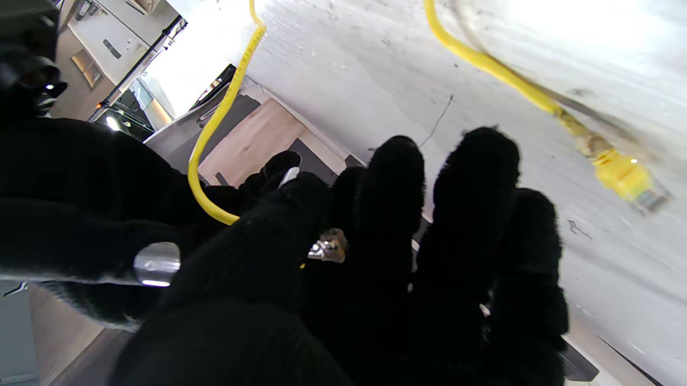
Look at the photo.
Report the depth value at pixel (421, 20). Write numbers in words.
six inches
Tell me how much more distant pixel (265, 106) is than pixel (541, 163). Write numbers in words.
twenty-eight inches
Give me the direct distance from pixel (432, 166) to pixel (421, 20). Write numbers in words.
seven inches
How far are pixel (125, 46) and pixel (541, 163) from each other? Write numbers in words.
ninety-seven inches
